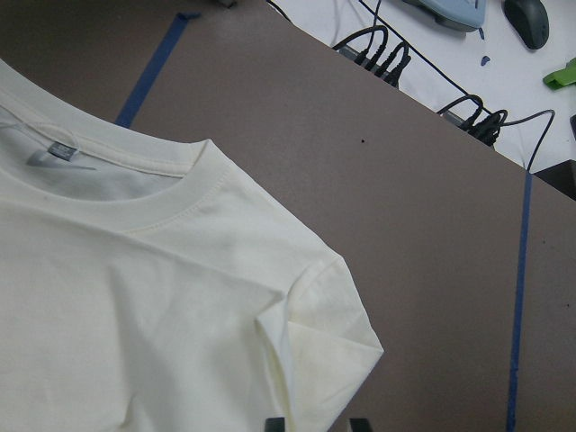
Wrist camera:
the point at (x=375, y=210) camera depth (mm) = 370
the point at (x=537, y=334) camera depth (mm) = 414
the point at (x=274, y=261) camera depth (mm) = 315
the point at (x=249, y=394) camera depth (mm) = 281
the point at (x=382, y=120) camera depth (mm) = 404
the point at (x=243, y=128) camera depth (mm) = 334
